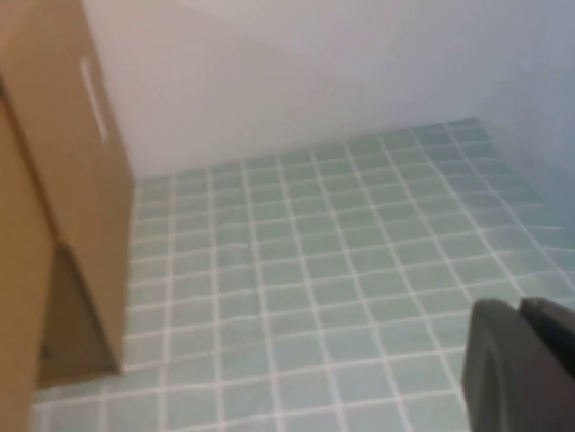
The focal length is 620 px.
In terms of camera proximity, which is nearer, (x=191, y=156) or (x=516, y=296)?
(x=516, y=296)

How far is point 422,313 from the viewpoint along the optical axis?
567 mm

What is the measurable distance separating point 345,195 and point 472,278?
0.659 feet

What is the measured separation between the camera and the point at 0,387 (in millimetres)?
318

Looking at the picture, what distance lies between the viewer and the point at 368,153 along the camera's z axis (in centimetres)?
82.3

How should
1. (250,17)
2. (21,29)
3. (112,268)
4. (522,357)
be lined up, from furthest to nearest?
(250,17)
(112,268)
(21,29)
(522,357)

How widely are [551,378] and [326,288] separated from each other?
53.0 centimetres

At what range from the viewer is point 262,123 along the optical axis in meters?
0.803

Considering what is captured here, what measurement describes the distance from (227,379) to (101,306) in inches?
4.81

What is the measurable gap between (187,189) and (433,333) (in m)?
0.379

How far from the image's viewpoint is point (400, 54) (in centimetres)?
78.2

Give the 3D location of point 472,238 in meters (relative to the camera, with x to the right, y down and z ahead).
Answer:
(0.193, 0.023, 0.654)

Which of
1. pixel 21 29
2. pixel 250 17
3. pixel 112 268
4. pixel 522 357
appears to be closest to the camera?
pixel 522 357

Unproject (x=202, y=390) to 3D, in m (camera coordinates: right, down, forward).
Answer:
(-0.072, 0.147, 0.517)

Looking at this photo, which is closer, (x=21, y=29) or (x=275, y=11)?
(x=21, y=29)

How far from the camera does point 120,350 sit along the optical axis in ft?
1.821

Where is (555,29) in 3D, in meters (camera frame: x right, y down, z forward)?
(0.335, -0.234, 0.791)

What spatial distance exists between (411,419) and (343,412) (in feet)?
0.171

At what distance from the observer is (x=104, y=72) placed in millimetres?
725

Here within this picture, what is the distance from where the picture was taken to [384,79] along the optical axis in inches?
31.43

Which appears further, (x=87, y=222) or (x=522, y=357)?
(x=87, y=222)

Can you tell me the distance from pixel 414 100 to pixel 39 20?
49.6 cm

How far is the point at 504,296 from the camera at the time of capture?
1.890 feet
